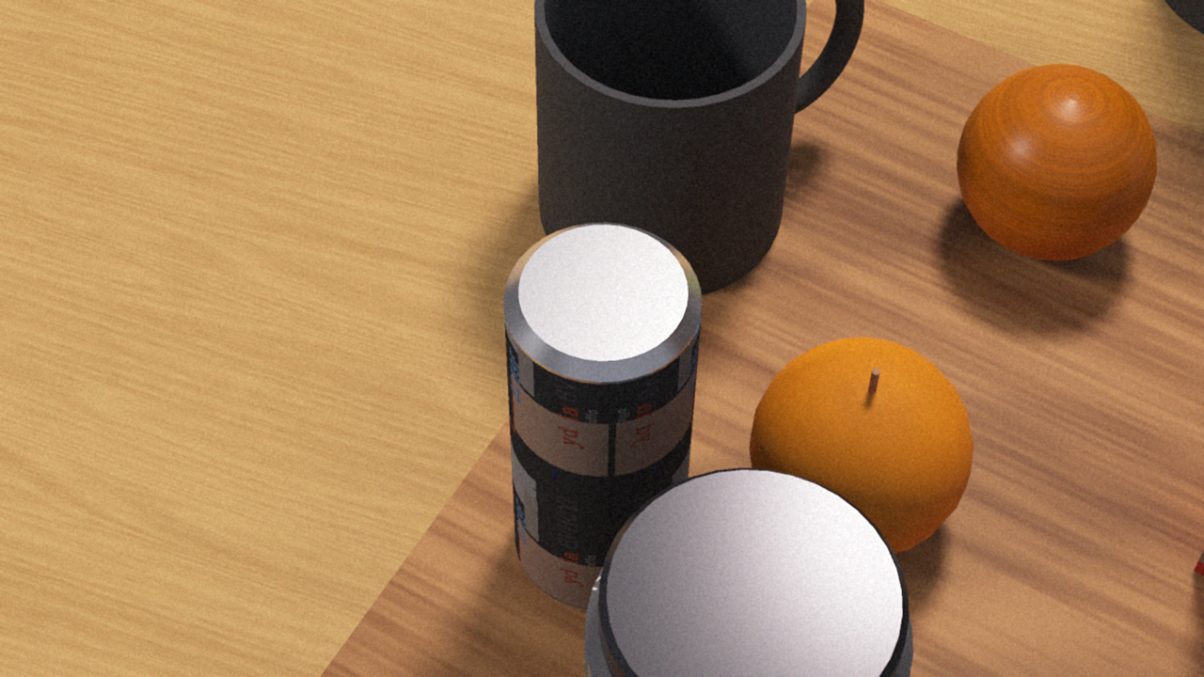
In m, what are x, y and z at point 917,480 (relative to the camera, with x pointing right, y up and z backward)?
(0.093, -0.042, -0.630)

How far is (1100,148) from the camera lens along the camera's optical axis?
2.273 feet

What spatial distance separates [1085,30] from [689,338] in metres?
0.315

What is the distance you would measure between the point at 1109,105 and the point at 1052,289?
0.071 metres

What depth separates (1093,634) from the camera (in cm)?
65.9

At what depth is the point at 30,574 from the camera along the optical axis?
668 mm

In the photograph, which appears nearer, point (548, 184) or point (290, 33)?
point (548, 184)

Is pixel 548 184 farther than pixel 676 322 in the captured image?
Yes

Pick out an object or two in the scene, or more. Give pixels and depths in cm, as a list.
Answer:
- can (595, 393): 55.9 cm

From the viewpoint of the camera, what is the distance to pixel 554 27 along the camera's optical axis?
2.314 ft

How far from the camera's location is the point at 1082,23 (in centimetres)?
81.0

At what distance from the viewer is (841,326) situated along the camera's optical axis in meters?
0.726

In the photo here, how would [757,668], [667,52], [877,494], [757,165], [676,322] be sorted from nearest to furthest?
[757,668] → [676,322] → [877,494] → [757,165] → [667,52]

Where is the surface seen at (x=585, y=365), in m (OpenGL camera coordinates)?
(-0.004, -0.007, -0.554)

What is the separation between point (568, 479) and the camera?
23.50 inches

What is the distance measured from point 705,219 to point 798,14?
74 millimetres

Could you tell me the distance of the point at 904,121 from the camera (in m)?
0.780

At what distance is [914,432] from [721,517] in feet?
0.373
